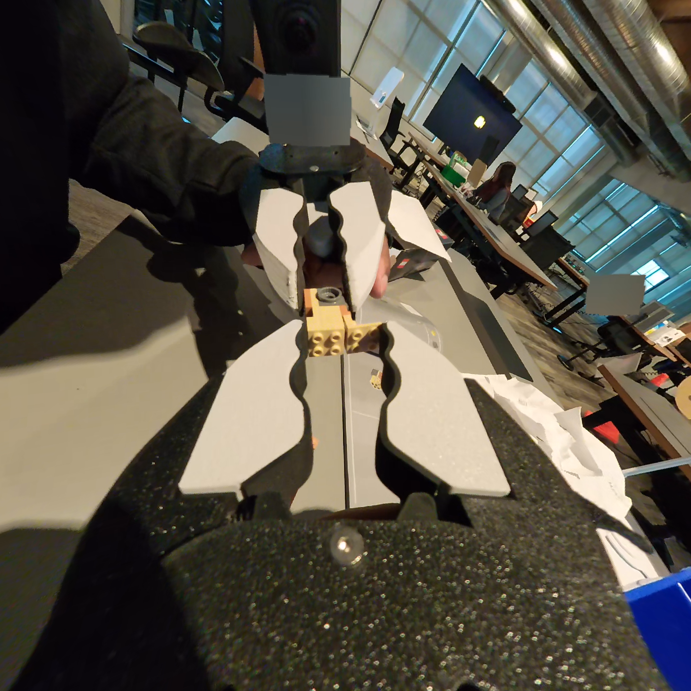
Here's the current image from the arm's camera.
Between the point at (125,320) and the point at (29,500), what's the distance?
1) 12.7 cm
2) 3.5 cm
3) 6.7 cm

1)

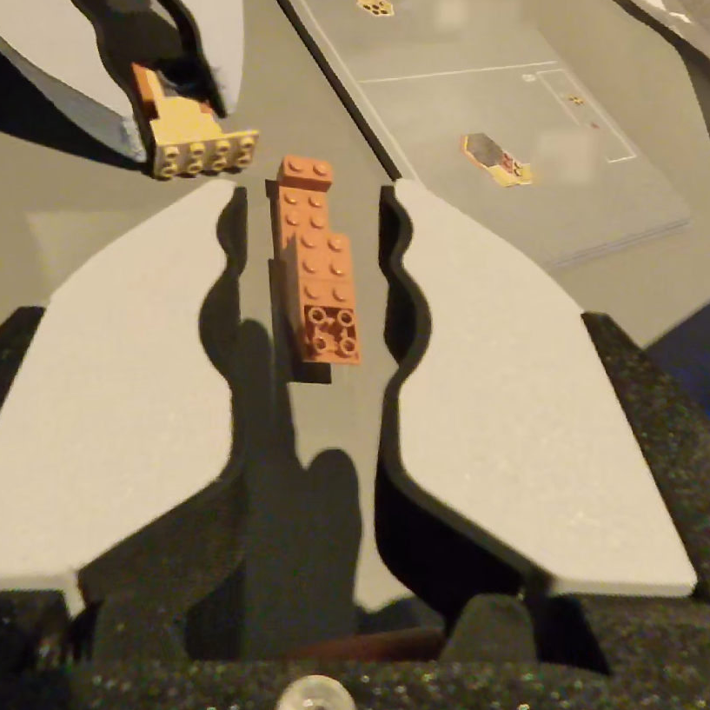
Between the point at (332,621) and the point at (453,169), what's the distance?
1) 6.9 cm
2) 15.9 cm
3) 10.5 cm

2)

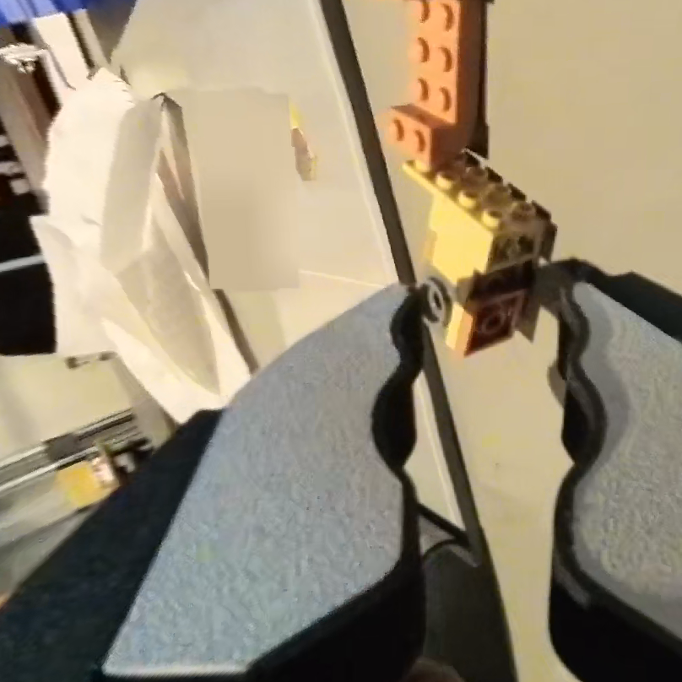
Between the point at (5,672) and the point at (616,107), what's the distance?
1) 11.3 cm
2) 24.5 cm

1)

